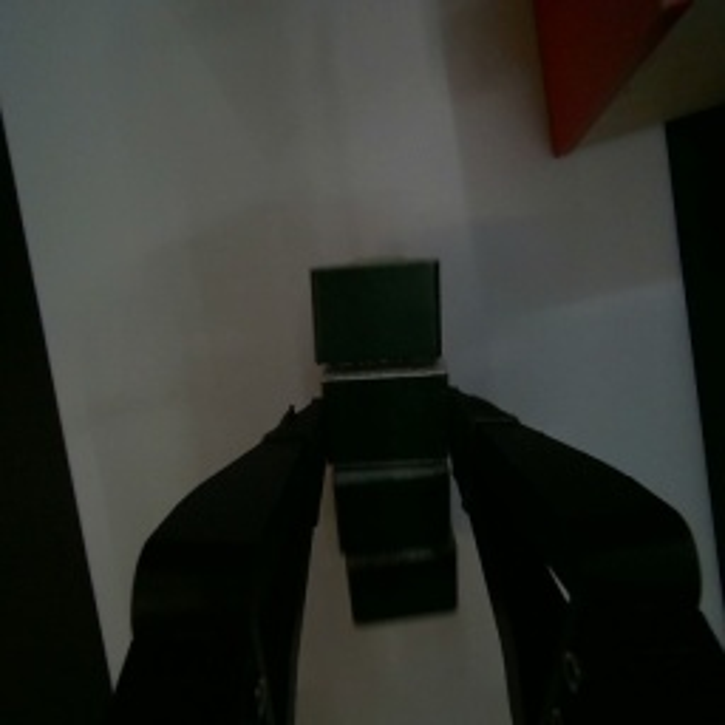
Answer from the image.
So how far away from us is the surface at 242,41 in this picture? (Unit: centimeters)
19.2 centimeters
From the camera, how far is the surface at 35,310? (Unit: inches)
8.3 inches
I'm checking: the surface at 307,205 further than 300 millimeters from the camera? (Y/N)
N
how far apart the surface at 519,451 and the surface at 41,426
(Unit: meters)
0.224 meters
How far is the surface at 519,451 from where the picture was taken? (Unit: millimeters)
98 millimeters
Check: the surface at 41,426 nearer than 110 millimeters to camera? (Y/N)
N
